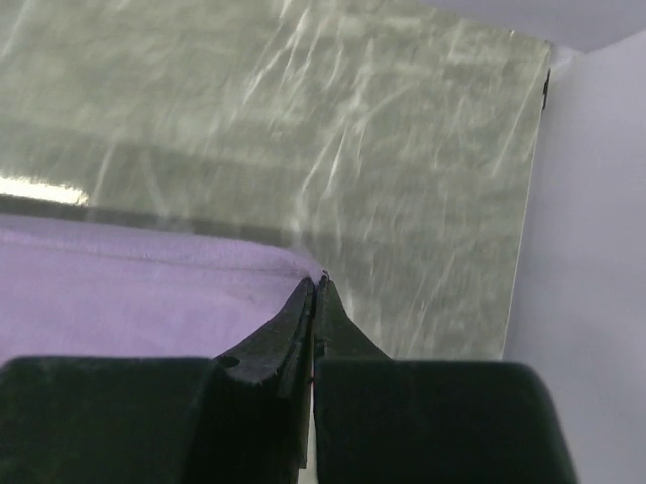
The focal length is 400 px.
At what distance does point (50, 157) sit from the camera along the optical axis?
0.179 m

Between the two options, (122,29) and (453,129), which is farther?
(453,129)

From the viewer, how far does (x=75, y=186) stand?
0.600 ft

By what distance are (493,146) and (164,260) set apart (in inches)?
7.91

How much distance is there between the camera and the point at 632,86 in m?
0.236

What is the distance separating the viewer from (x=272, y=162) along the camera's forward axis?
0.681 feet

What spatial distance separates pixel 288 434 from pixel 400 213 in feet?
0.593

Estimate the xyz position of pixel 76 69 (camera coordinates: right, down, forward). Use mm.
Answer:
(-116, -78, 179)

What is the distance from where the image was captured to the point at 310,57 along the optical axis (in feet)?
0.685

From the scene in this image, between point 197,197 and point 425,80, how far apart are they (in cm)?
14.4

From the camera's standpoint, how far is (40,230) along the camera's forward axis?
178 millimetres

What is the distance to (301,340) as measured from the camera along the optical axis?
0.298 feet

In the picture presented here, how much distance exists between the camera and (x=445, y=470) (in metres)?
0.029

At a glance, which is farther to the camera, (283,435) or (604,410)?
(604,410)

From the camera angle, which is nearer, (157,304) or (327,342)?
(327,342)

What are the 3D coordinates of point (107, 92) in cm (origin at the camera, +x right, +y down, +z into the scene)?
(-10.4, -6.9, 18.3)

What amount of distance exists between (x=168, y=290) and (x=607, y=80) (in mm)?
291
